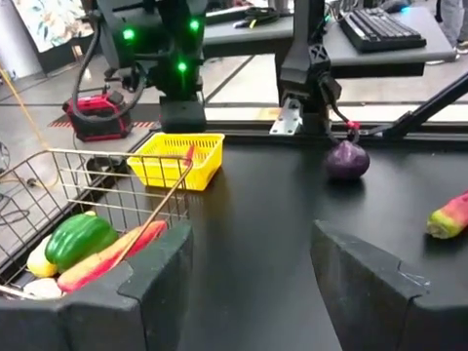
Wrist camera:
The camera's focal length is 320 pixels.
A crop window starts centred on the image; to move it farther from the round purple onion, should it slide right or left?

left

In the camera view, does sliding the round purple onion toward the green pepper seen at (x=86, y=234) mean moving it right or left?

left

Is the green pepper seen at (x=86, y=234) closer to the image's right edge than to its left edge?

no

